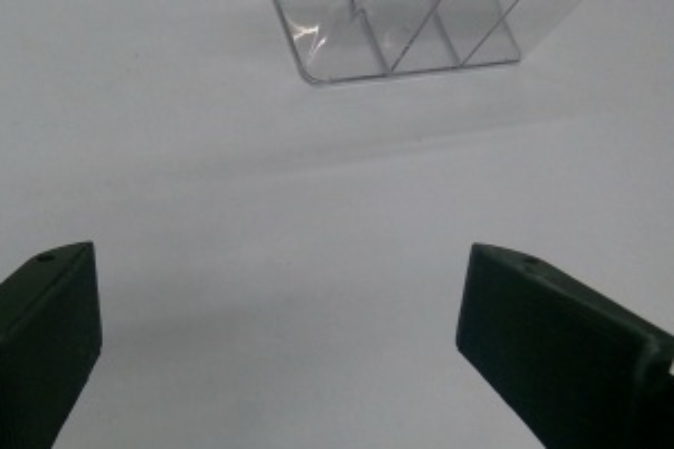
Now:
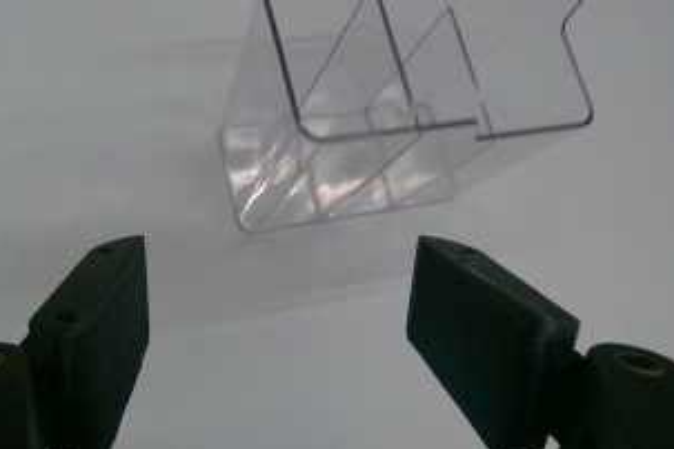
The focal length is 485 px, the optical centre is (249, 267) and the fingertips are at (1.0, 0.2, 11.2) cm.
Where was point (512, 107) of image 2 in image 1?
out of view
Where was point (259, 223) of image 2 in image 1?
[324, 74]
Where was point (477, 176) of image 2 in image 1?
[536, 32]
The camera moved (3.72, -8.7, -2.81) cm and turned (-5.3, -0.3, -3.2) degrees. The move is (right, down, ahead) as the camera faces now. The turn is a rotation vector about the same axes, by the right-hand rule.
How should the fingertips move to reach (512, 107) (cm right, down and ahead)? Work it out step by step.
Same point in image 1: out of view, so can't triangulate
Depth by eye ~ 25.3 cm
Right of the camera ~ 13.9 cm
Down from the camera ~ -8.4 cm
Offset = (right, down, depth) - fingertips = (13.9, -8.4, 25.3) - (1.0, 0.2, 11.2) = (12.9, -8.6, 14.1) cm
Between the fingers? no
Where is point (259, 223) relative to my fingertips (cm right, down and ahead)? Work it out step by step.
Same point in image 1: (324, 74)
Lens distortion: small
Corrected for the turn = (324, 74) rotated by (5.3, 0.3, 3.2) degrees = (342, 25)
Disparity in y = 25 - 223 = -198 px
Pixels from centre = 25 - 267 = -242 px
Depth = (focal length * move down - pixels from centre * move ahead) / disparity = (485 * (-8.7) - (-242) * (-2.81)) / (-198) = (-4219.5 - 680.02) / (-198) = -4899.52 / (-198) = 24.7 cm
Right of the camera = (x - centre x) * depth / focal length = (259 - 249) * 24.7 / 485 = 0.5 cm
Down from the camera = (y - centre y) * depth / focal length = (223 - 267) * 24.7 / 485 = -2.2 cm
Offset = (right, down, depth) - fingertips = (0.5, -2.2, 24.7) - (1.0, 0.2, 11.2) = (-0.5, -2.4, 13.5) cm
Between the fingers? no
